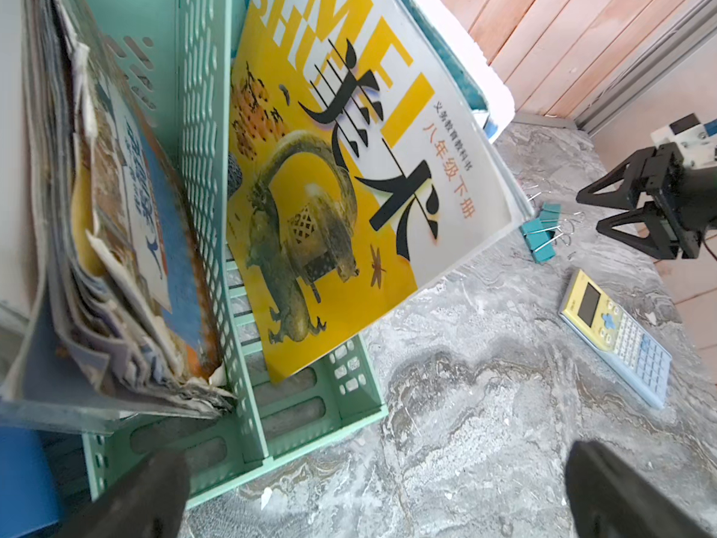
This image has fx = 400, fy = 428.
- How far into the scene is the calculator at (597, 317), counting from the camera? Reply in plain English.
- The depth of the calculator at (597, 317) is 0.502 m.
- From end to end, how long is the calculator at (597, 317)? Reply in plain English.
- The actual length of the calculator at (597, 317) is close to 0.165 m.
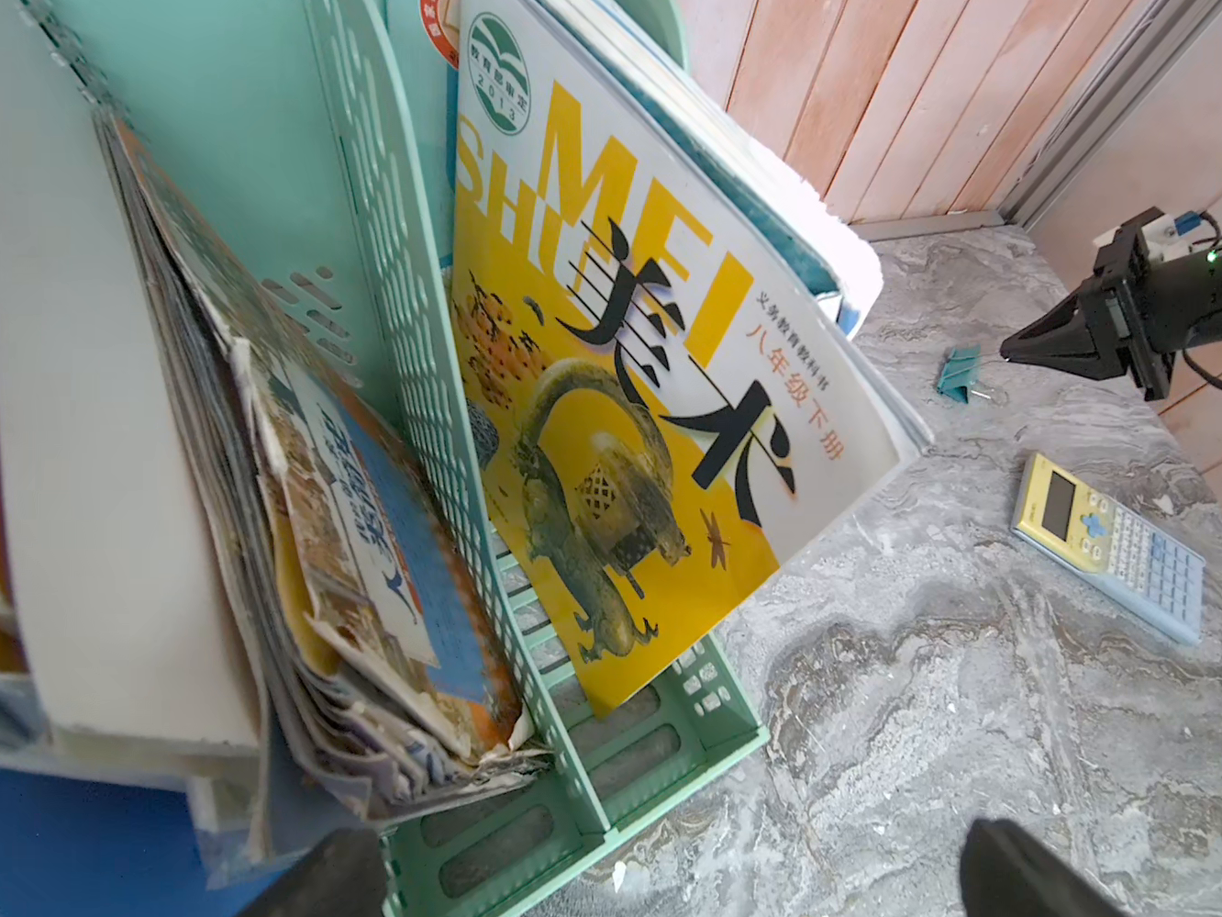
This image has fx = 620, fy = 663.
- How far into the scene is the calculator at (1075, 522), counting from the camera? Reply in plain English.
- The depth of the calculator at (1075, 522) is 0.489 m.
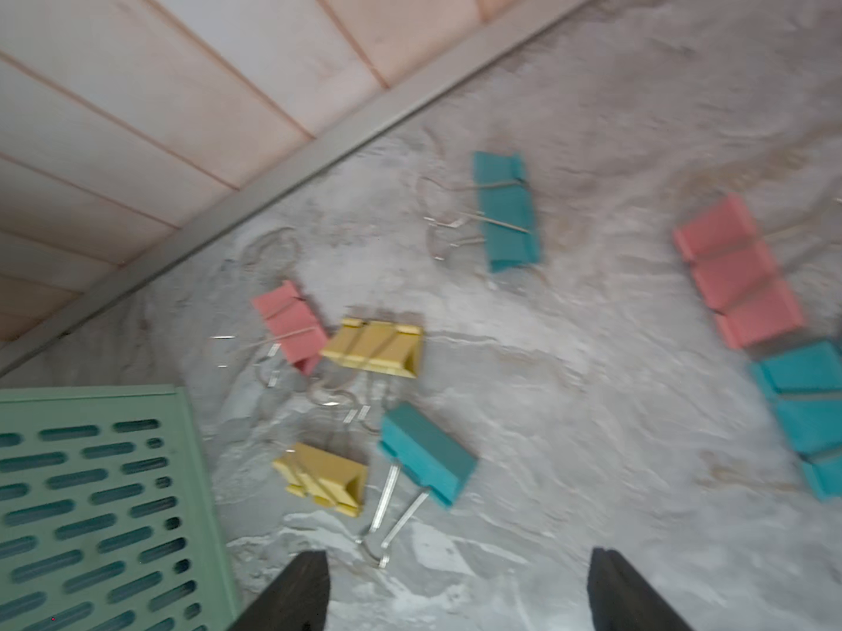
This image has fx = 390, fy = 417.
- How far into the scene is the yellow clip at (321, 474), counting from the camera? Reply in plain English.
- The depth of the yellow clip at (321, 474) is 0.211 m.
